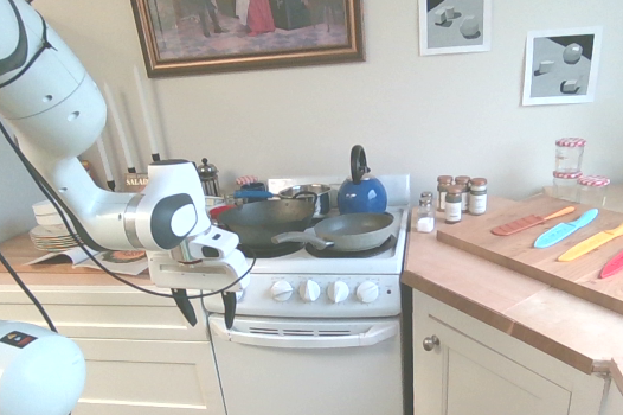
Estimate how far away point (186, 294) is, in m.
0.940
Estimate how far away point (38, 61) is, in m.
0.491
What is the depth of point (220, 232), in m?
0.870
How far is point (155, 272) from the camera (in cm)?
90.8
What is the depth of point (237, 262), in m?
0.860
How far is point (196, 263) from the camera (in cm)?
87.8
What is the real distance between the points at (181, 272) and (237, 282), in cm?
11.6
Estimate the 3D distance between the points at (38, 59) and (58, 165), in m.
0.158
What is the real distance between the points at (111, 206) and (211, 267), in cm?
21.0
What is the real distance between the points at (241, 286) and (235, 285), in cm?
1.1
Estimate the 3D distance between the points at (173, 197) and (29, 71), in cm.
28.2
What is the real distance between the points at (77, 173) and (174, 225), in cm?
15.6
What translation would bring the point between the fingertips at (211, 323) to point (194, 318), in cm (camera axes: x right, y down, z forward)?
-3.8, -0.8, 1.0
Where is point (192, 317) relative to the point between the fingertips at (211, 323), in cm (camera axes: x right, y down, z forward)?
-4.0, -1.2, 0.1
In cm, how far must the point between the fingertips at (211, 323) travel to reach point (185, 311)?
5.8
